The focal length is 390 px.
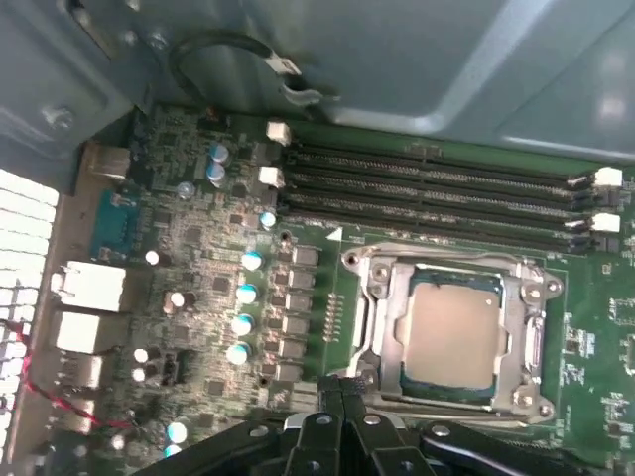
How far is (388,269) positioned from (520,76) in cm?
9.1

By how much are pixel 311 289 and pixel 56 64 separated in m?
0.12

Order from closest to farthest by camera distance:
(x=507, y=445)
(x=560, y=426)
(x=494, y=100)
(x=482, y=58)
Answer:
1. (x=507, y=445)
2. (x=482, y=58)
3. (x=494, y=100)
4. (x=560, y=426)

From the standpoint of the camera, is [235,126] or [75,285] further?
[235,126]

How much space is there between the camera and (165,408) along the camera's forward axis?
176mm

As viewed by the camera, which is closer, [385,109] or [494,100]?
[494,100]

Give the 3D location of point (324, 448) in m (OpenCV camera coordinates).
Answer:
(0.002, 0.050, 0.095)

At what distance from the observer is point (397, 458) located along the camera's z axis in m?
0.09

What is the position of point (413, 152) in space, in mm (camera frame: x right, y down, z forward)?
(47, -45, 193)

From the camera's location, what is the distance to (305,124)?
195 millimetres

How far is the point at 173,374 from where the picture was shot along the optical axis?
170 millimetres

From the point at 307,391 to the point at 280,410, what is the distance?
0.01 meters

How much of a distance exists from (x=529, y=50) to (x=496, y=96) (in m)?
0.03

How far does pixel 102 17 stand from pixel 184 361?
0.14 metres

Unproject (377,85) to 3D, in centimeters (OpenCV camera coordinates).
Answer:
(2.5, -6.6, 16.5)

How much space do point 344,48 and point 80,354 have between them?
0.533ft

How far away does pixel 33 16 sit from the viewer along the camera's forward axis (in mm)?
96

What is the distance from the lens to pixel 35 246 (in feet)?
0.47

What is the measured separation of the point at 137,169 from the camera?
0.18 meters

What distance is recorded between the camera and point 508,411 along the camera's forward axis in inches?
6.83

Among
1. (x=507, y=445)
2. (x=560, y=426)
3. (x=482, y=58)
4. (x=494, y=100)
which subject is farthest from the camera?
(x=560, y=426)

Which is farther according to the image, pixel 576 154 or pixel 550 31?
pixel 576 154

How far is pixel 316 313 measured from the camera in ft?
0.60
